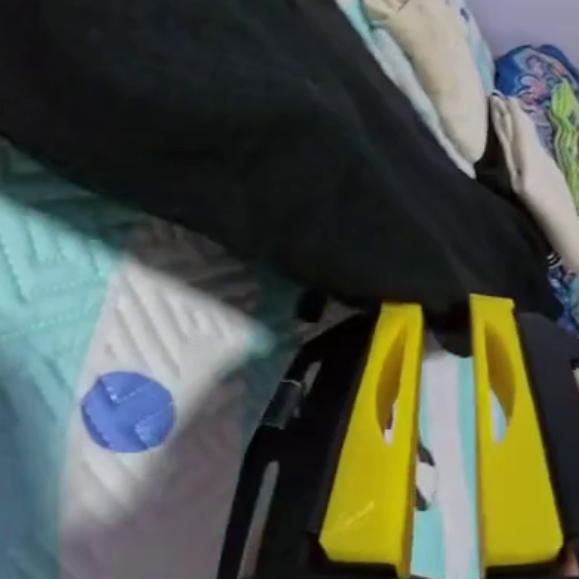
Now determine: the point at <128, 357> or the point at <468, 71>, which is farther from the camera?
Answer:
The point at <468, 71>.
checking depth order, the point at <545, 34> or the point at <101, 233> nearer the camera?
Answer:
The point at <101, 233>.
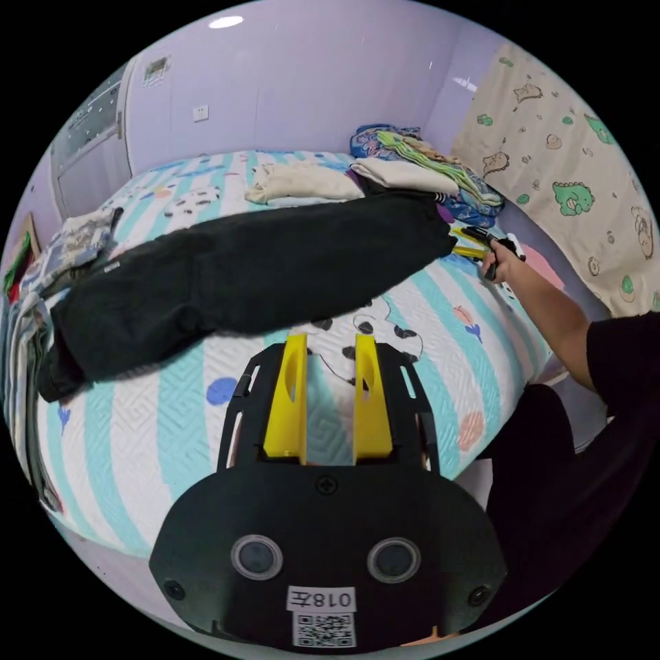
Now determine: the point at <360, 181> or the point at <495, 333>, which is farther from the camera?
Answer:
The point at <360, 181>.
checking depth order, the point at <186, 217> or the point at <438, 355> nearer the camera?
Answer:
The point at <438, 355>.
